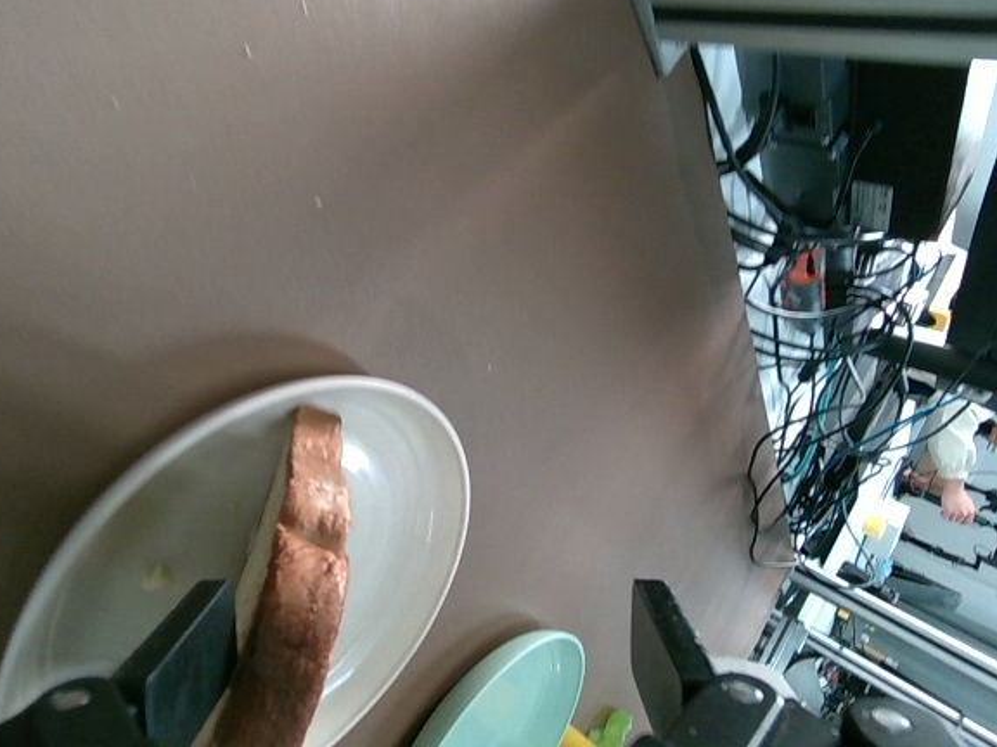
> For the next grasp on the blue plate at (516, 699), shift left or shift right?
Right
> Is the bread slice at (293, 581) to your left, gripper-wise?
Yes
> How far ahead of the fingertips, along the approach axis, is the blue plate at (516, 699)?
323 mm
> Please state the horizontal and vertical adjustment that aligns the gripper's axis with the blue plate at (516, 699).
Right 39 mm; down 241 mm
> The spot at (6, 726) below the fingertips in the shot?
Yes
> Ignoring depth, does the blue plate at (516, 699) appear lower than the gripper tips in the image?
Yes
